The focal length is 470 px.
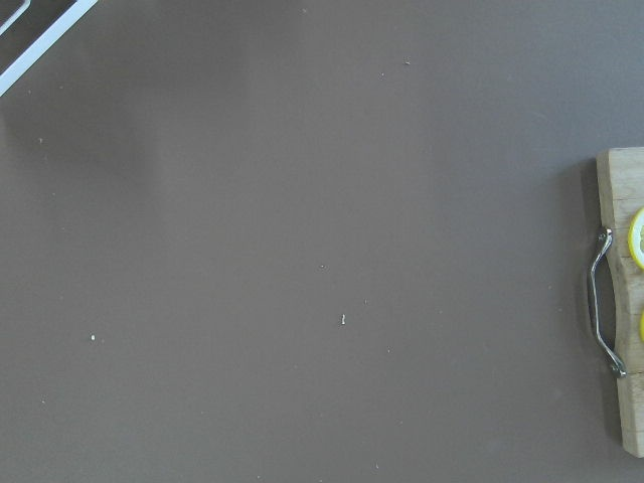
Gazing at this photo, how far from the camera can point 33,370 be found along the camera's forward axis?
1.125ft

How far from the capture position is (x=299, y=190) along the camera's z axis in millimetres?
359

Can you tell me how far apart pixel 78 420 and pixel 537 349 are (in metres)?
0.35

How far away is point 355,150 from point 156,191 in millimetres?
155

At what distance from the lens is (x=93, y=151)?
0.35m

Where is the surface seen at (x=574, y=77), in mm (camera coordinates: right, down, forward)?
(203, -134, 376)

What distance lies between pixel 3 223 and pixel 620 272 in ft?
1.54

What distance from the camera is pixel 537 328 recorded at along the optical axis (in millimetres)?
367

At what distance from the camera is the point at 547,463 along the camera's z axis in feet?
1.20

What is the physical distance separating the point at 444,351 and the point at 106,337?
255 mm

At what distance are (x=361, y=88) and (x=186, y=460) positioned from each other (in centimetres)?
31.2

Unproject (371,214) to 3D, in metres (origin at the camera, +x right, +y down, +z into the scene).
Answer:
(0.038, -0.023, 0.362)

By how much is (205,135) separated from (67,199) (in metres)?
0.11

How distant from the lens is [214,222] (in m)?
0.35

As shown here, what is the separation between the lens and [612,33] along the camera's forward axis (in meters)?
0.38

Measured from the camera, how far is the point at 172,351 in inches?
13.76

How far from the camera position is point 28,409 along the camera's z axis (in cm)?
34.2

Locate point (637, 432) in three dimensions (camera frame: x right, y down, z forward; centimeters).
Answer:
(23.9, 14.3, 35.3)
